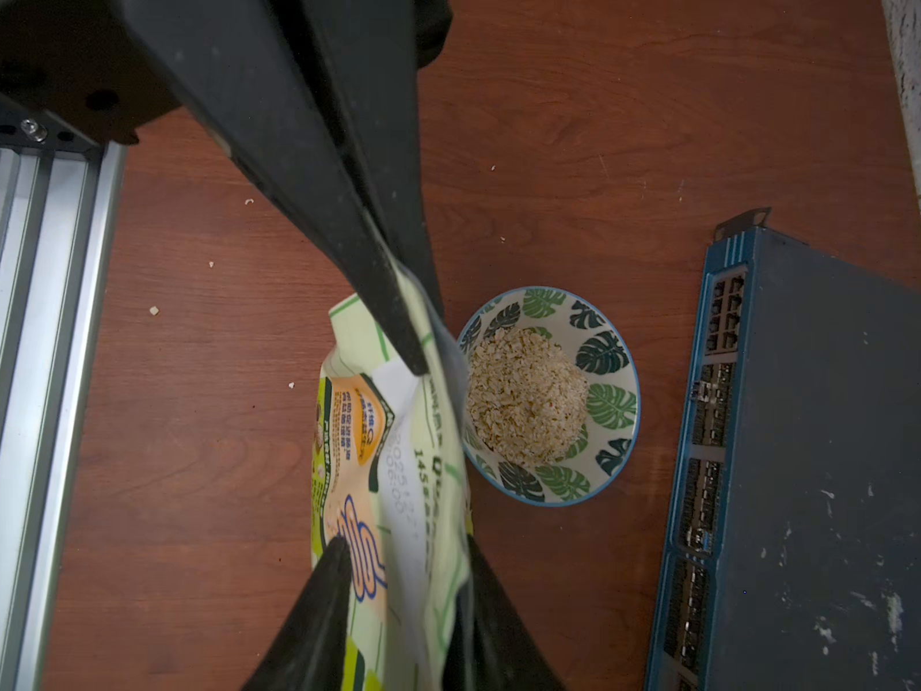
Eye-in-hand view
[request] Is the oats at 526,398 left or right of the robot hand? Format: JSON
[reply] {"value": "right"}
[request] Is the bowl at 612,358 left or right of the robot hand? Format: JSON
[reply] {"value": "right"}
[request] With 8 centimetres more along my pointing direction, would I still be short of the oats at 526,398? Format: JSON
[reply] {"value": true}
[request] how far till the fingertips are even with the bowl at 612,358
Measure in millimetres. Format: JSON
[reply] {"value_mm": 159}
